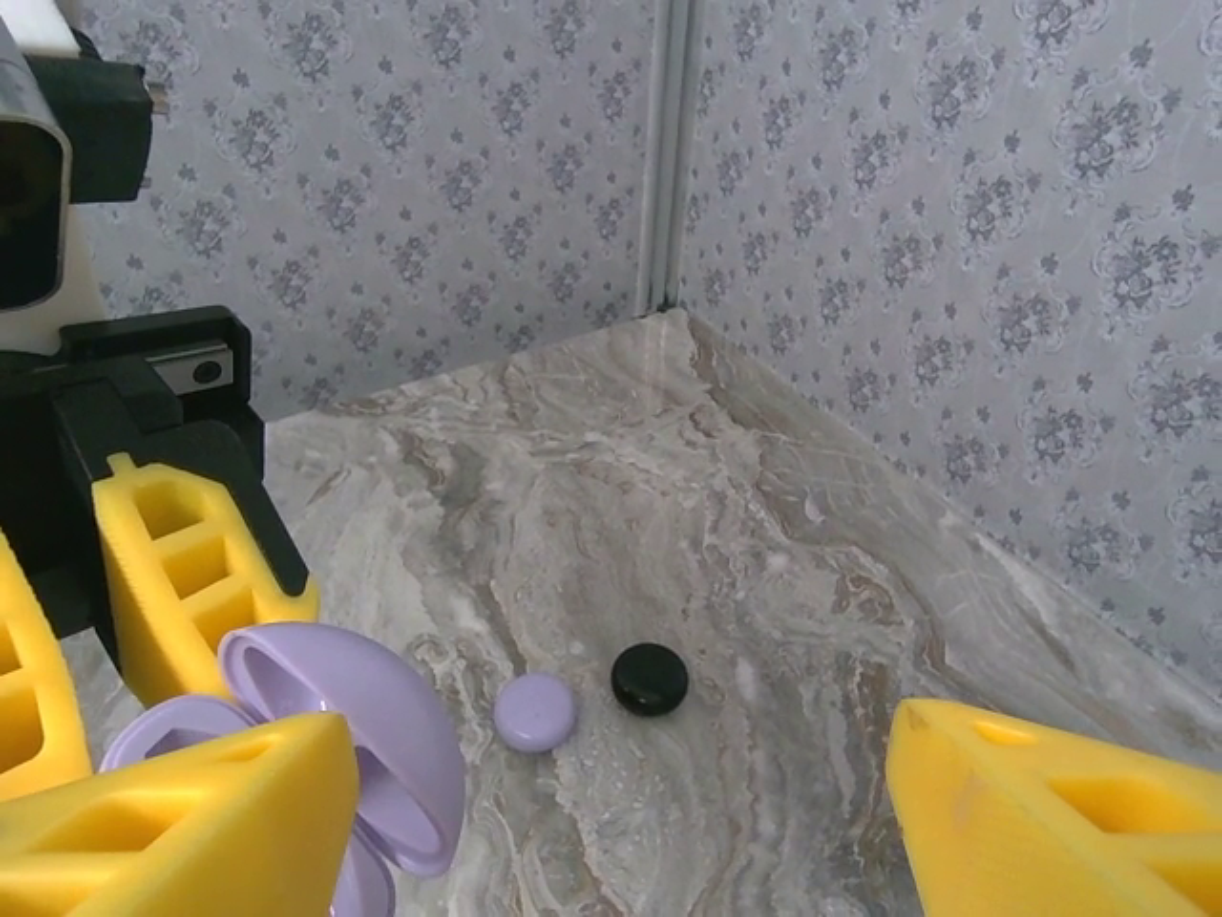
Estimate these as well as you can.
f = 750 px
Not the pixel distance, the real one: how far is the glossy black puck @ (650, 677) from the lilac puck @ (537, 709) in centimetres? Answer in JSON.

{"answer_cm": 7.3}

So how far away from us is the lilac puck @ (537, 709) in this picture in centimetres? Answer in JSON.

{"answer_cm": 44.8}

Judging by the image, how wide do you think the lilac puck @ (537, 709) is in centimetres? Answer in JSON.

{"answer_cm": 4.8}

